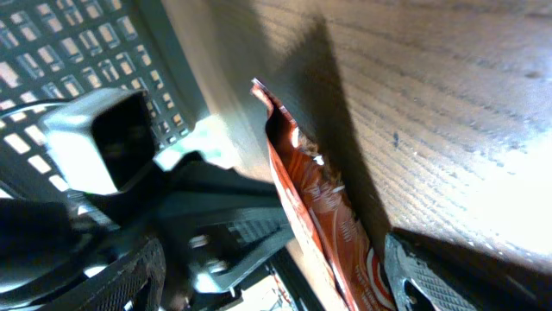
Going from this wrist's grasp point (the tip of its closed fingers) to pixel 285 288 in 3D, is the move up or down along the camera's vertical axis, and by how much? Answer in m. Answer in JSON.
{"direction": "down", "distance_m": 0.161}

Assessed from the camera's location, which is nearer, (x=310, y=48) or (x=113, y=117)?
(x=310, y=48)

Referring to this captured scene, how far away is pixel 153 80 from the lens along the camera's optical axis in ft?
1.309

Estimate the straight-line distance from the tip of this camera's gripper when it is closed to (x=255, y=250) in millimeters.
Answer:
60

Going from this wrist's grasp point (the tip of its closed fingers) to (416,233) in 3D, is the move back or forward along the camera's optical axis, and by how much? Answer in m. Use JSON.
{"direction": "back", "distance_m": 0.018}

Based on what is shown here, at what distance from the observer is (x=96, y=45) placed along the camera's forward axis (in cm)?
34.3

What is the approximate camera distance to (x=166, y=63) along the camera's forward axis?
39.8 cm

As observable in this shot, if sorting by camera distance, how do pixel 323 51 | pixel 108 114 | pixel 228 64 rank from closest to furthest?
pixel 323 51, pixel 108 114, pixel 228 64

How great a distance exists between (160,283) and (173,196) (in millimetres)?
74

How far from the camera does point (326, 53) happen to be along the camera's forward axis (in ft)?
0.234

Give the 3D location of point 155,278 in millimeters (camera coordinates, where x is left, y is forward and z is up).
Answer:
(35, 83, -37)

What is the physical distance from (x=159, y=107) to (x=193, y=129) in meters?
0.068

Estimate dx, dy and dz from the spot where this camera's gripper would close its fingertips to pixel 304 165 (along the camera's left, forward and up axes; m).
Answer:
(-0.011, 0.005, 0.031)

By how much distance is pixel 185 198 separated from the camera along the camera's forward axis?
0.154 meters

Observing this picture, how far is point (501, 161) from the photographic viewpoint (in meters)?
0.043

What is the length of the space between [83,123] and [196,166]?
0.069m

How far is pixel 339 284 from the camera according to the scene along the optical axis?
0.097m

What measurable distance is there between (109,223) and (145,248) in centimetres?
9.7

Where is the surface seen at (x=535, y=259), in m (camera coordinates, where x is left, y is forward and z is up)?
(-0.044, 0.046, -0.018)

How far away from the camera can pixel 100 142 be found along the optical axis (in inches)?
5.07

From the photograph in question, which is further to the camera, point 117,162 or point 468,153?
point 117,162

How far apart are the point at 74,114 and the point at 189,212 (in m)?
0.070

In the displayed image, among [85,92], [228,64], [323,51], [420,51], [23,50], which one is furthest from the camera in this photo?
[85,92]

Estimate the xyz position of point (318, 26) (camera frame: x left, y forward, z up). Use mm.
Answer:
(-11, 68, 31)

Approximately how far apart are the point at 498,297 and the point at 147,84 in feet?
1.401

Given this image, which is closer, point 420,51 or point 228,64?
point 420,51

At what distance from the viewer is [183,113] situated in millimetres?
448
